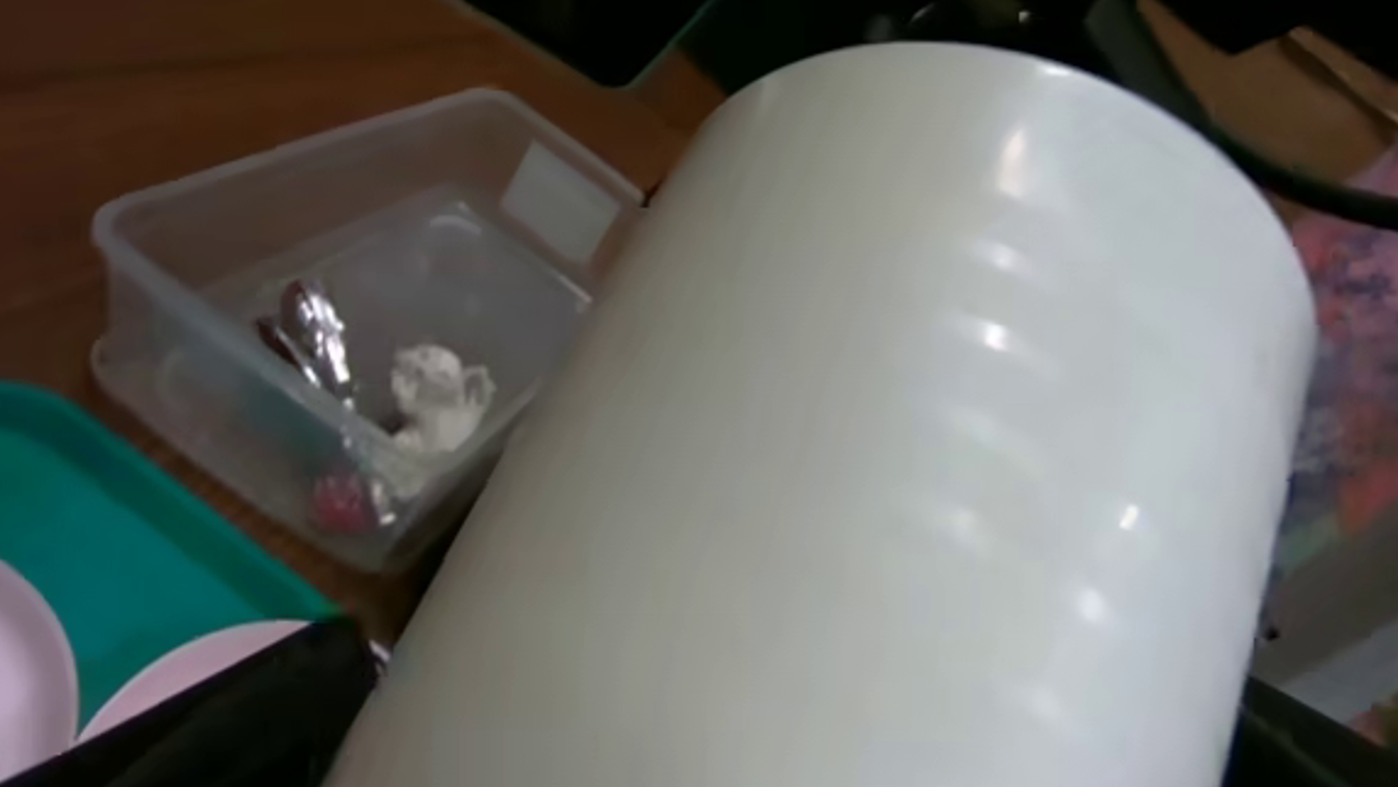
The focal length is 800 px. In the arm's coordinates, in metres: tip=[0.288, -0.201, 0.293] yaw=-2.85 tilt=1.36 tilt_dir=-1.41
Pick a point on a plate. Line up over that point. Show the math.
Plate: pixel (20, 668)
Where the gripper would land: (740, 657)
Offset right in the picture ≈ -0.134 m
Offset up in the picture ≈ 0.100 m
Picture right, in the arm's axes = (cos(yaw), sin(yaw)) = (cos(-2.85), sin(-2.85)) = (-0.958, -0.287)
Picture up, in the arm's axes = (-sin(yaw), cos(yaw)) = (0.287, -0.958)
Move = offset right × picture right + offset up × picture up = -0.134 × (-0.958, -0.287) + 0.100 × (0.287, -0.958) = (0.157, -0.057) m
New position = tip + move = (0.288, -0.201) + (0.157, -0.057) = (0.445, -0.258) m
Length of the move = √(0.157² + (-0.057)²) = 0.167 m
Lined up before the move (within 0.02 m)? 0.167 ≥ 0.02, so no
